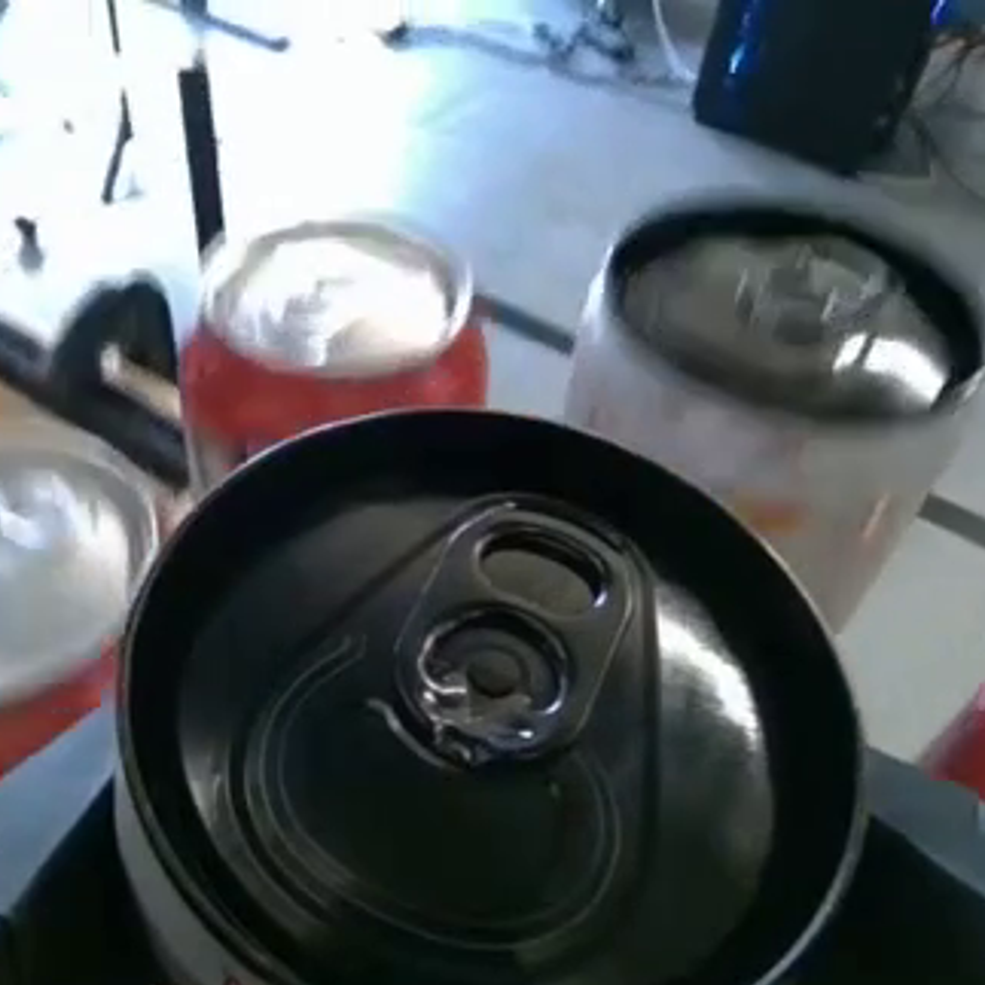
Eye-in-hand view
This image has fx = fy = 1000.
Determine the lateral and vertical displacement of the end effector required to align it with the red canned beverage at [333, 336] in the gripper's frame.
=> 0.016 metres to the left; 0.028 metres up
